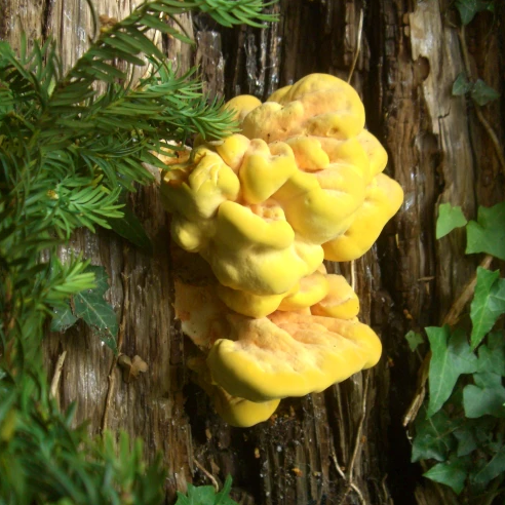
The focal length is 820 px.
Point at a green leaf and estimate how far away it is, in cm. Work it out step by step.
Position in the image: (447, 363)
Endpoints: (435, 413), (454, 331)
Size in pixels = sqrt((454 - 435)^2 + (413 - 331)^2) = 84 px
True size: about 4.8 cm
Distance from the camera = focal length * true size / size in pixels = 820 * 4.8 / 84 = 46.9 cm
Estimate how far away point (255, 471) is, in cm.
48.0
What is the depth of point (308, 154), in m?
0.38
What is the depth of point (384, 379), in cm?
49.3
